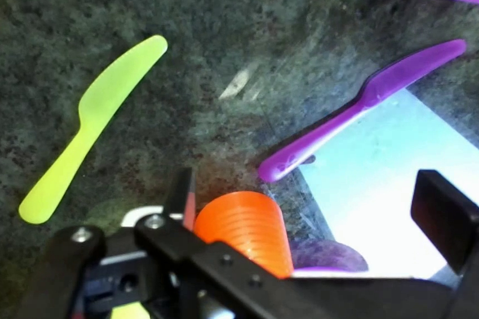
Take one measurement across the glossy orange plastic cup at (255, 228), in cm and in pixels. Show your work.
True span ~ 7.1 cm
Opposite edges: (208, 204), (289, 245)
Apparent span = sqrt((289 - 208)**2 + (245 - 204)**2) = 91 px
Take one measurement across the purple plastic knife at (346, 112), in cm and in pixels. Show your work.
True span ~ 16.7 cm
Opposite edges: (258, 173), (452, 40)
Apparent span = sqrt((452 - 258)**2 + (173 - 40)**2) = 235 px
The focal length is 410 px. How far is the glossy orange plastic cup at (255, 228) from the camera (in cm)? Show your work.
Distance from the camera = focal length * true span / apparent span = 410 * 7.1 / 91 = 32.0 cm
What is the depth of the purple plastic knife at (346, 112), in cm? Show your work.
Distance from the camera = focal length * true span / apparent span = 410 * 16.7 / 235 = 29.1 cm
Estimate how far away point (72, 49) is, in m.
0.248
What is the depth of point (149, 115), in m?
0.280
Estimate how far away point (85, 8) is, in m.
0.236
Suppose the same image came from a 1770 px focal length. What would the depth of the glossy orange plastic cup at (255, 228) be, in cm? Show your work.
Distance from the camera = focal length * true span / apparent span = 1770 * 7.1 / 91 = 138.1 cm
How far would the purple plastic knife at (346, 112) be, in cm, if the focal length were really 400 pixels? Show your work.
Distance from the camera = focal length * true span / apparent span = 400 * 16.7 / 235 = 28.4 cm
